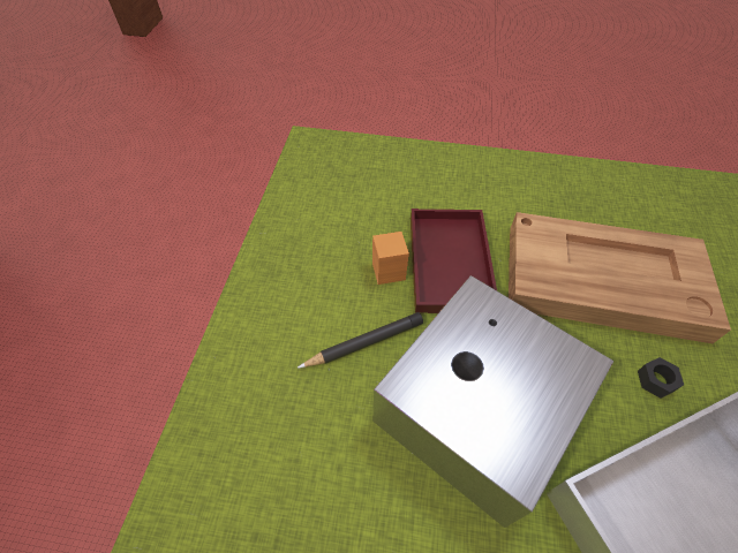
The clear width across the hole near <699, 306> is 1.0in.
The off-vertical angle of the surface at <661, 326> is 0 degrees.
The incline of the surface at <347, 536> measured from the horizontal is 0 degrees.
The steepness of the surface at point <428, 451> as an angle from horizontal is 90 degrees.
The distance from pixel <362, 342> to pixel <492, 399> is 5.9in.
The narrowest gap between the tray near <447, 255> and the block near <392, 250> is 0.4in.
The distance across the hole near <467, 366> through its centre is 1.1in.
